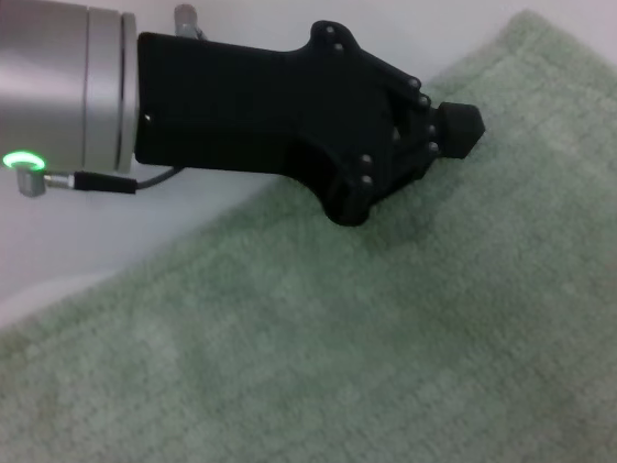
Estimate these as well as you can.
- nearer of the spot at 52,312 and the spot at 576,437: the spot at 576,437
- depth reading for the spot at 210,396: 0.26 m
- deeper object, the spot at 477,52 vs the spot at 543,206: the spot at 477,52
